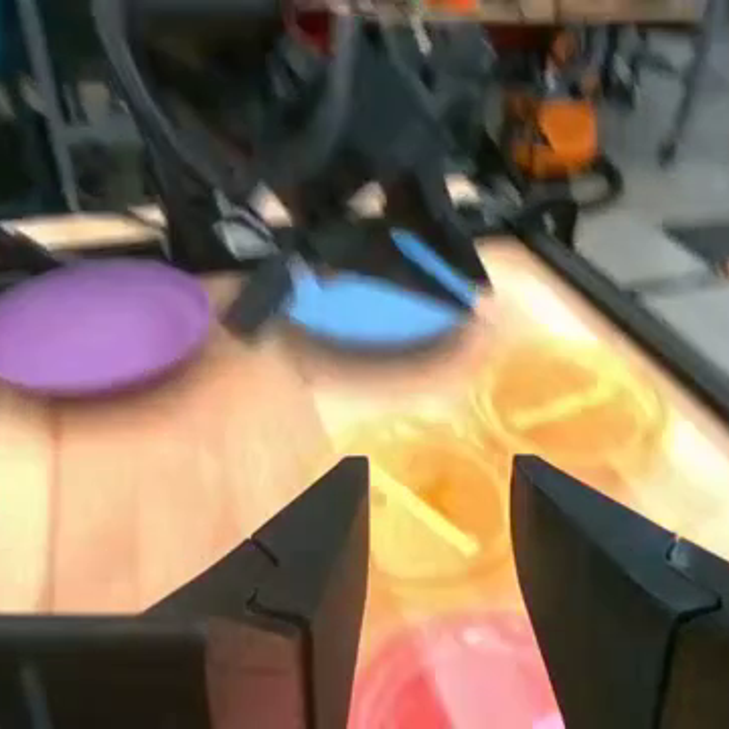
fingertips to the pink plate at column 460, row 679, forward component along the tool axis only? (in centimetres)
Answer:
15.0cm
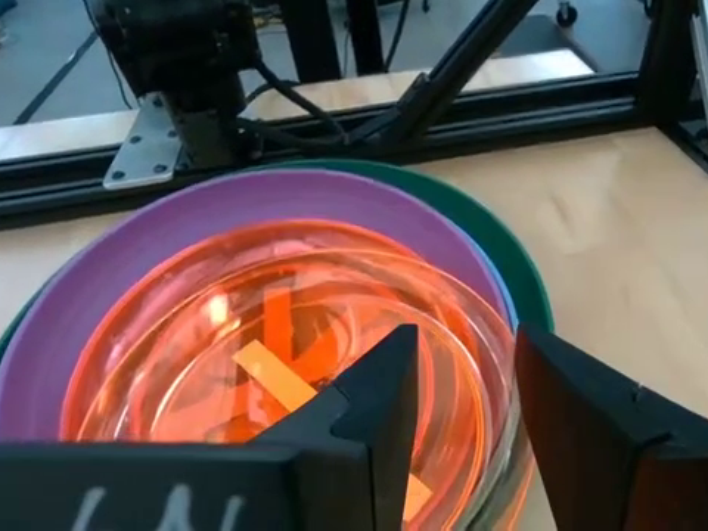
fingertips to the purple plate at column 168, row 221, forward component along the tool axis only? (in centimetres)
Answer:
12.3cm
